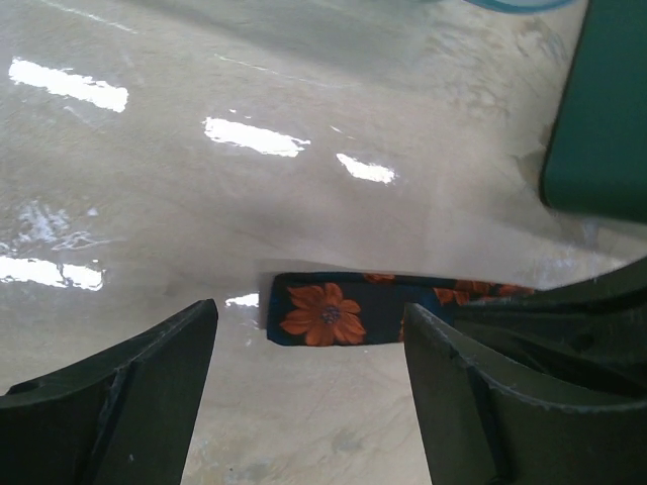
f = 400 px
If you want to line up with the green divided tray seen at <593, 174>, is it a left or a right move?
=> Right.
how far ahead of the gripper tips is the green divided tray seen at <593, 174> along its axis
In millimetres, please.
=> 104 mm.
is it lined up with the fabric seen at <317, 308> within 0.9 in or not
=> Nope.
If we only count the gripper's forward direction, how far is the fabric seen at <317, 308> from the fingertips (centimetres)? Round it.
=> 3 cm.
